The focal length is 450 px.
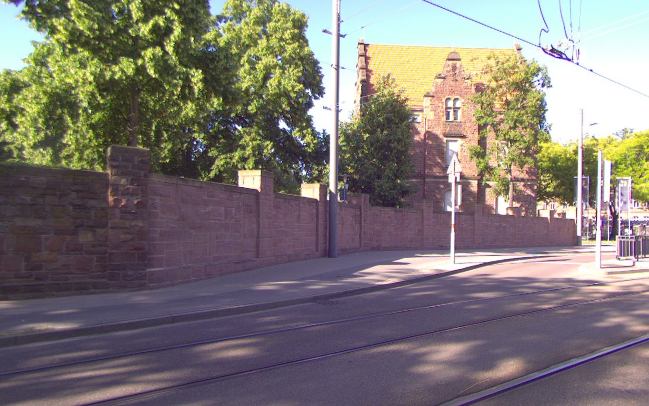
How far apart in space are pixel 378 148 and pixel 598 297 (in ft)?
57.2

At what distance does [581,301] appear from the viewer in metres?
8.96

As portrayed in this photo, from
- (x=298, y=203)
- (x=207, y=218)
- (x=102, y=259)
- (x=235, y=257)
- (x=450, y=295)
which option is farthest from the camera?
(x=298, y=203)

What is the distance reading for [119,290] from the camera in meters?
8.71

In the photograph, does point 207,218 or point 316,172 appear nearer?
point 207,218

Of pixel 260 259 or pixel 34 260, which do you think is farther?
pixel 260 259

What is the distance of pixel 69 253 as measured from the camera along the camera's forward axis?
8.55 metres

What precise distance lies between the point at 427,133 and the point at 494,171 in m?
7.65

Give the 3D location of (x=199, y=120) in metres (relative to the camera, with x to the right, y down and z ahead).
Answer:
(-10.63, -6.69, 38.77)

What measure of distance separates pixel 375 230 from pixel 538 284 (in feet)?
36.1

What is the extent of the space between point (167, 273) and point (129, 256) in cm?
94

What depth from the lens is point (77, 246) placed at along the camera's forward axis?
8611 millimetres

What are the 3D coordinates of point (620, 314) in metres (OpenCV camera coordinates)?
(5.10, 1.84, 7.51)

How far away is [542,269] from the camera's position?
1459 centimetres

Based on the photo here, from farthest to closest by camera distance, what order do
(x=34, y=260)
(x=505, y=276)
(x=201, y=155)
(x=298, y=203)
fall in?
1. (x=201, y=155)
2. (x=298, y=203)
3. (x=505, y=276)
4. (x=34, y=260)

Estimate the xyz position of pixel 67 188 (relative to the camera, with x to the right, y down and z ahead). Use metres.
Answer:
(-4.83, -0.25, 8.58)

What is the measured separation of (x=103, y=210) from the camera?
29.1 feet

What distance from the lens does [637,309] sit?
7958mm

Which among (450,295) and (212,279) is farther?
(212,279)

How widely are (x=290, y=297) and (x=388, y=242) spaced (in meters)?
14.3

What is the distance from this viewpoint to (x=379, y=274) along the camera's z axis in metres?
12.0

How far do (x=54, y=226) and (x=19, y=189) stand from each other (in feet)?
2.70

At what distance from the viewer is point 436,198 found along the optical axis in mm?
43204
